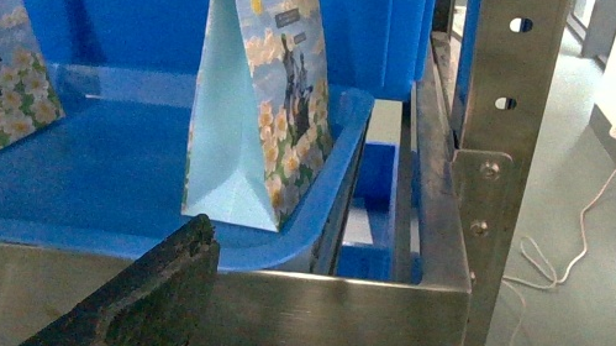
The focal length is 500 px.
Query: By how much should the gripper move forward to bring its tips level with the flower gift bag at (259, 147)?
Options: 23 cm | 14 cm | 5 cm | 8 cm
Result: 14 cm
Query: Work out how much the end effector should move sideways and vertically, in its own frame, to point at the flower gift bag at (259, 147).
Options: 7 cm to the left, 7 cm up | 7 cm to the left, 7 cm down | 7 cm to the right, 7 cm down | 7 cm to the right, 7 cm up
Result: 7 cm to the left, 7 cm down
